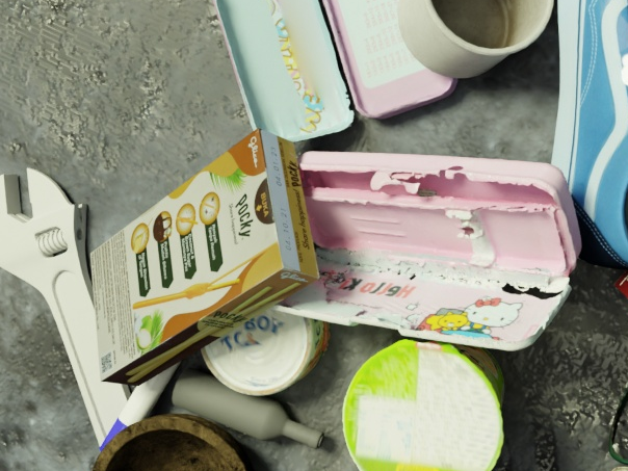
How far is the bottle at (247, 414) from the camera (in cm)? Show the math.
Edges: (174, 384), (322, 441)
True size ≈ 11.5 cm
Size in pixels = sqrt((322 - 174)^2 + (441 - 384)^2) = 159 px
Focal length ≈ 950 px
Distance from the camera = focal length * true size / size in pixels = 950 * 11.5 / 159 = 68.7 cm
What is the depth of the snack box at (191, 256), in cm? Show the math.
Edges: (95, 318), (304, 193)
True size ≈ 16.4 cm
Size in pixels = sqrt((304 - 95)^2 + (318 - 193)^2) = 244 px
Distance from the camera = focal length * true size / size in pixels = 950 * 16.4 / 244 = 63.9 cm
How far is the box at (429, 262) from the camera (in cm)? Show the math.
Edges: (307, 211), (578, 251)
True size ≈ 16.9 cm
Size in pixels = sqrt((578 - 307)^2 + (251 - 211)^2) = 274 px
Distance from the camera = focal length * true size / size in pixels = 950 * 16.9 / 274 = 58.6 cm
